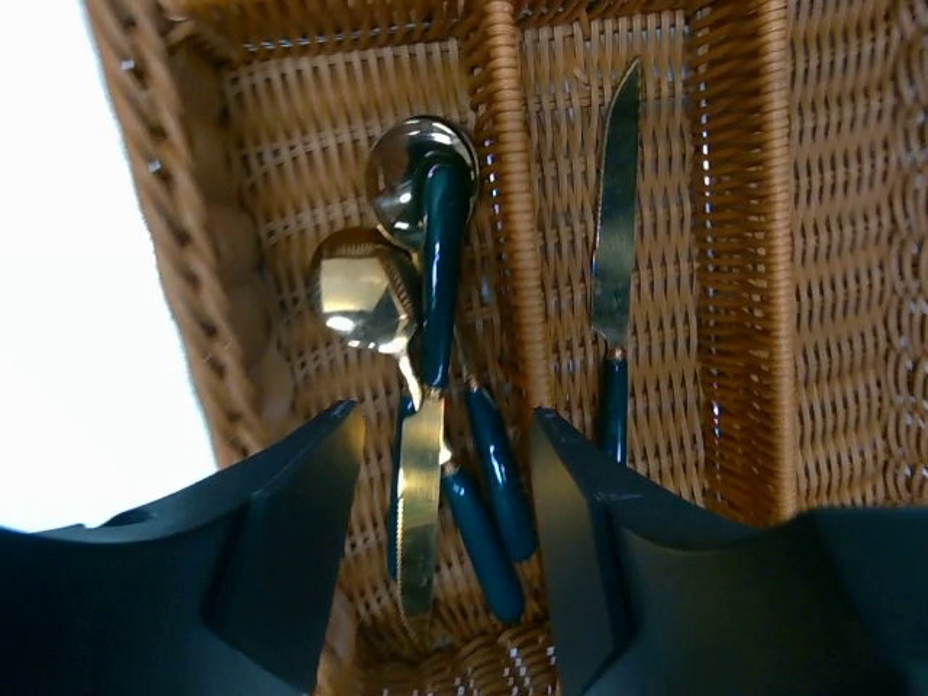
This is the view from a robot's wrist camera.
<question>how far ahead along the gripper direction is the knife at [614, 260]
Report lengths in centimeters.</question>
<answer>The knife at [614, 260]: 9.3 centimeters.</answer>
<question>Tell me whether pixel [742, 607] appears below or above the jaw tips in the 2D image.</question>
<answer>In the 2D image, pixel [742, 607] is below the jaw tips.</answer>
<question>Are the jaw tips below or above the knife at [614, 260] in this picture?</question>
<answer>The jaw tips appear below the knife at [614, 260] in the picture.</answer>
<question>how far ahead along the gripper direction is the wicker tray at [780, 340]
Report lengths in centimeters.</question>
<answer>The wicker tray at [780, 340]: 4.7 centimeters.</answer>
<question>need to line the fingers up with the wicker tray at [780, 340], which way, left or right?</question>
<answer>The answer is right.</answer>
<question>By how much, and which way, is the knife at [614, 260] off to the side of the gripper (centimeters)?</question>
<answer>About 6.6 centimeters right.</answer>
